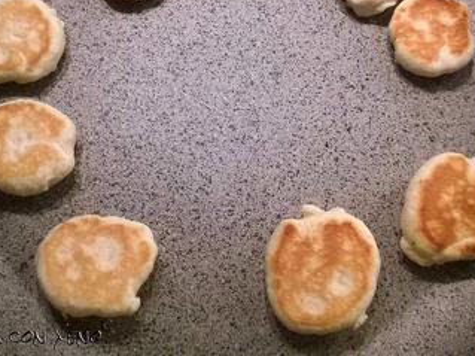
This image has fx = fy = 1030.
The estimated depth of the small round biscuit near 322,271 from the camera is 39.9 centimeters.
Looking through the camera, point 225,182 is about 43.1 centimeters away.
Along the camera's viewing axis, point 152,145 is 43.7 centimeters out.
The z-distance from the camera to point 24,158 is 41.4 centimeters.
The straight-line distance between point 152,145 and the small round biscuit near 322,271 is 9.2 centimeters.
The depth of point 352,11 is 45.9 centimeters.
